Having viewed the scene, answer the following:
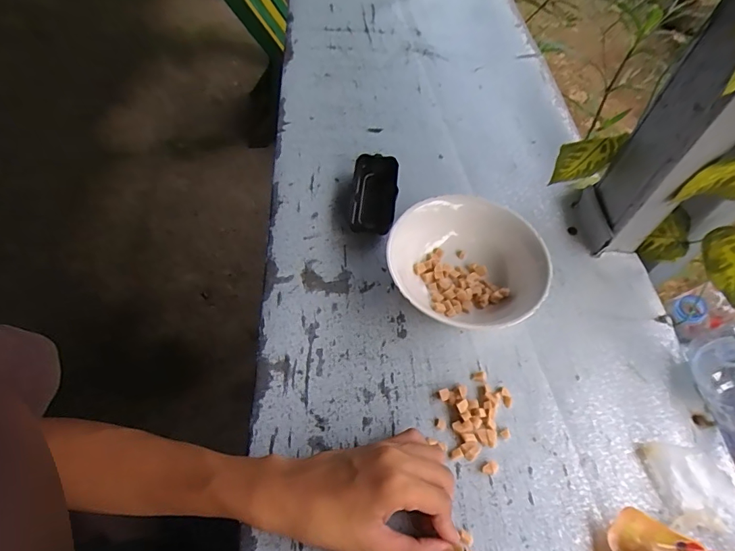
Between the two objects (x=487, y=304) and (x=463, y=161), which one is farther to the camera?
(x=463, y=161)

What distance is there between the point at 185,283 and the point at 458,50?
3.183ft

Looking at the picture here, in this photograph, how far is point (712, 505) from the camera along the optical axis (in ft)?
1.160

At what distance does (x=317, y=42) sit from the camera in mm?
706

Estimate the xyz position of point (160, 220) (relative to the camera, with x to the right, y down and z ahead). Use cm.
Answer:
(-64.9, -17.3, 138.0)

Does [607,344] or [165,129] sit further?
[165,129]

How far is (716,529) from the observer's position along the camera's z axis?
34.3cm

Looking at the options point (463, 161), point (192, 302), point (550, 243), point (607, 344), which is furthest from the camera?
point (192, 302)

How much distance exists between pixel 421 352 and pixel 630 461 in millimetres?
198

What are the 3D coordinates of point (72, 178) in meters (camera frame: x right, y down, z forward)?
(-0.977, -0.321, 1.459)

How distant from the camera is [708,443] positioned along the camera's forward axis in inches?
15.14

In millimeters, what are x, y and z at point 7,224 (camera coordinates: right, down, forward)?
(-1088, -154, 1331)

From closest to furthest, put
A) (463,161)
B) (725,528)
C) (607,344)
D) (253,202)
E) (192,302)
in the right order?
1. (725,528)
2. (607,344)
3. (463,161)
4. (192,302)
5. (253,202)

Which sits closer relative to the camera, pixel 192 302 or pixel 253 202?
pixel 192 302

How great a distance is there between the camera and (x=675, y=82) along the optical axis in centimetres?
39.5

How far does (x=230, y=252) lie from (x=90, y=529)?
39.40 inches

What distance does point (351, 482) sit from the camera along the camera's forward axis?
308 millimetres

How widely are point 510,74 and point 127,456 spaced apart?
27.68 inches

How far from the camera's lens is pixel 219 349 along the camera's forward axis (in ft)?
3.934

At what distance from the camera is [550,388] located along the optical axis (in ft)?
1.347

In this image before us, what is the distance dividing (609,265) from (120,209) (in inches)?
54.52

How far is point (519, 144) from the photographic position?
59.8 centimetres

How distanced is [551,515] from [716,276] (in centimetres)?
31.0
